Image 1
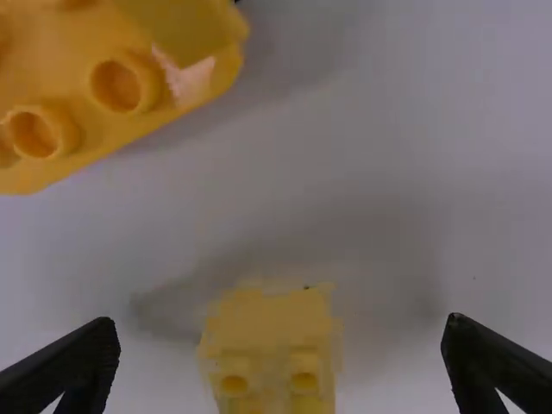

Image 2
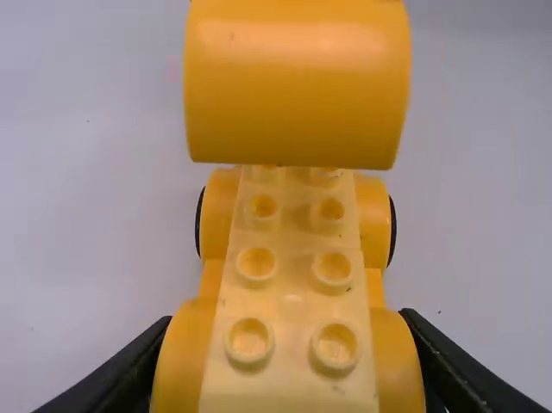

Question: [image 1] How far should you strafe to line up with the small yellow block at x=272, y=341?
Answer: 0.2cm left

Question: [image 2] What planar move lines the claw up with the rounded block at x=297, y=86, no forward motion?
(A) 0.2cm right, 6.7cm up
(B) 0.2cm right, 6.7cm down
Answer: A

